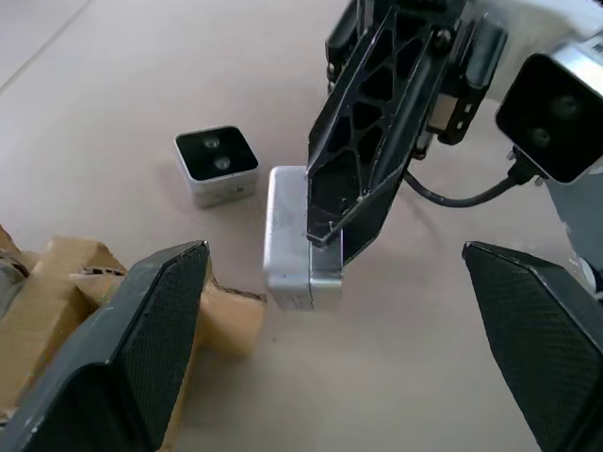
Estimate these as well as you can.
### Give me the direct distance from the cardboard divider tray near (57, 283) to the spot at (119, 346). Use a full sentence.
Going straight from the cardboard divider tray near (57, 283) to the spot at (119, 346) covers 10.0 cm.

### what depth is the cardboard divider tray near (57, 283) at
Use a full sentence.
Relative to the camera, the cardboard divider tray near (57, 283) sits at a depth of 13.6 cm.

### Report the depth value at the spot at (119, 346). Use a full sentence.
The image puts the spot at (119, 346) at a depth of 5.7 cm.

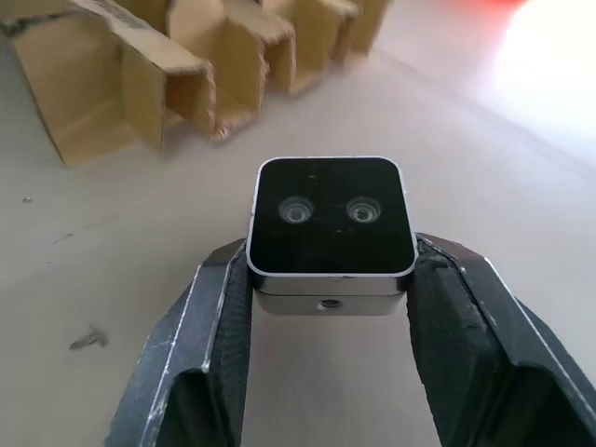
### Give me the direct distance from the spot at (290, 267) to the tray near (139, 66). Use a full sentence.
Going straight from the spot at (290, 267) to the tray near (139, 66) covers 7.8 cm.

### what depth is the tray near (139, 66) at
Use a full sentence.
Relative to the camera, the tray near (139, 66) sits at a depth of 11.0 cm.

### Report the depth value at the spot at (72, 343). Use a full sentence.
The image puts the spot at (72, 343) at a depth of 9.2 cm.

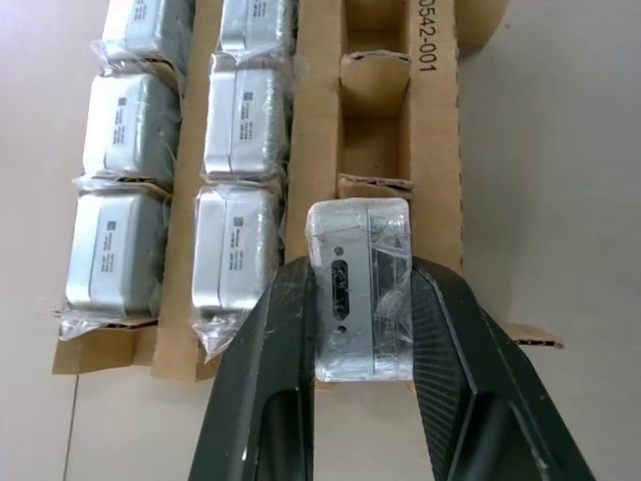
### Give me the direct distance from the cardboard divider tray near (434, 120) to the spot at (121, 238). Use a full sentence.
Going straight from the cardboard divider tray near (434, 120) to the spot at (121, 238) covers 11.6 cm.

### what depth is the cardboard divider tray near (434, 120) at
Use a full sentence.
Relative to the camera, the cardboard divider tray near (434, 120) sits at a depth of 14.2 cm.

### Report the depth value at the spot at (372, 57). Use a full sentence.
The image puts the spot at (372, 57) at a depth of 13.8 cm.

